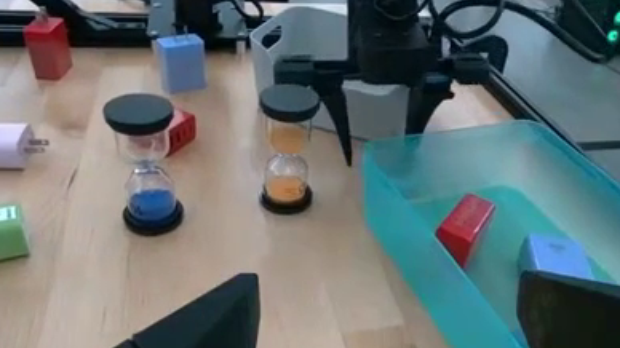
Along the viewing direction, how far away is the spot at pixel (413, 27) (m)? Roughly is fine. about 0.40 m
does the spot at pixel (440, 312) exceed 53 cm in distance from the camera no
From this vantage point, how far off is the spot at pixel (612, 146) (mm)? about 2279 mm
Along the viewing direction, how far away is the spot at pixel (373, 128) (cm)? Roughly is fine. about 55 cm
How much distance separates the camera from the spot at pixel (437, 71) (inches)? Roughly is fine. about 18 in
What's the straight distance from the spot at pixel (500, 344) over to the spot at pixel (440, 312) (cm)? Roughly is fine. about 7 cm
